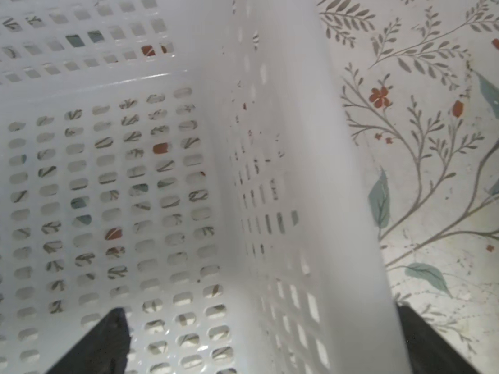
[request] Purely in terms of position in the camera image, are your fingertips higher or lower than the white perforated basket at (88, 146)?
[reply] lower
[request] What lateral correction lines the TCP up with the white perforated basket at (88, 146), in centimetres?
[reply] 9.5 cm left
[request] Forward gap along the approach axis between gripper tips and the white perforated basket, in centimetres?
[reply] 9.5 cm
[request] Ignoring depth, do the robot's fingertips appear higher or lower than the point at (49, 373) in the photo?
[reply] higher
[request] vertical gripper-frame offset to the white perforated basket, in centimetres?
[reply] 1.3 cm up
